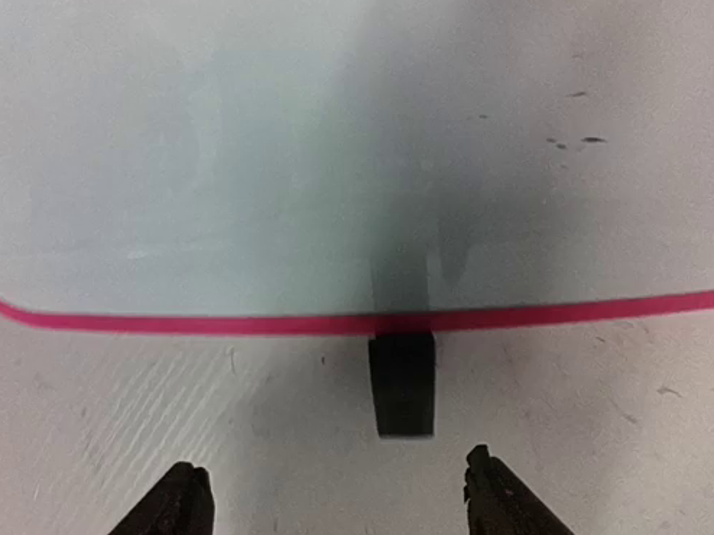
How far away from the viewer does the spot at (299, 474) sit, in inches? 4.9 inches
At what distance from the camera does the spot at (240, 195) appear, in inches? 5.5 inches
Camera-to-spot at (614, 527) range, in inches? 4.6 inches
4.2 inches — is the spot at (373, 204) closer than that to the camera? nope
